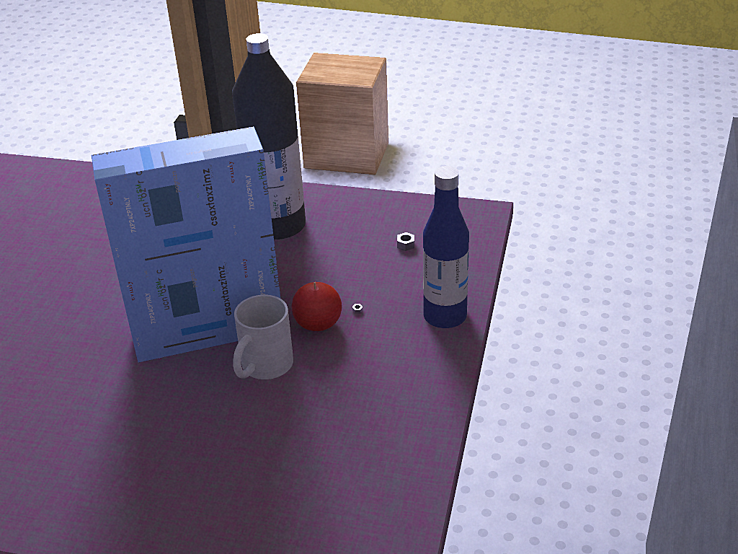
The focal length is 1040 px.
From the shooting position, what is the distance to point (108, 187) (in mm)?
1212

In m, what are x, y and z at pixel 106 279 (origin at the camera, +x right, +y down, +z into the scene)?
(-0.386, 0.004, 1.525)

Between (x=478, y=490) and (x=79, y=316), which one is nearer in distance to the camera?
(x=79, y=316)

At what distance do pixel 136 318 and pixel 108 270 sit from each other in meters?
0.233

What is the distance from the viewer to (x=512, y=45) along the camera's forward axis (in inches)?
151.68

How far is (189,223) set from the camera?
4.177 ft

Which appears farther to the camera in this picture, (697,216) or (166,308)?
(697,216)

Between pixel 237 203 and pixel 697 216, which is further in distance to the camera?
pixel 697 216

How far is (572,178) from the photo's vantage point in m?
3.134

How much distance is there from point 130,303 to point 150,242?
96 millimetres

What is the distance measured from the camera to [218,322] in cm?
137.7

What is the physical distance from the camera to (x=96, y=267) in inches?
61.01

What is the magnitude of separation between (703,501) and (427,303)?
44.0 centimetres

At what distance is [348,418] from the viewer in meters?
1.287

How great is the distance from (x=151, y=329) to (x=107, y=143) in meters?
2.181

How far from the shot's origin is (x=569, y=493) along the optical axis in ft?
7.186

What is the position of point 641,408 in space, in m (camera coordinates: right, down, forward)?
(0.624, 0.301, 2.376)
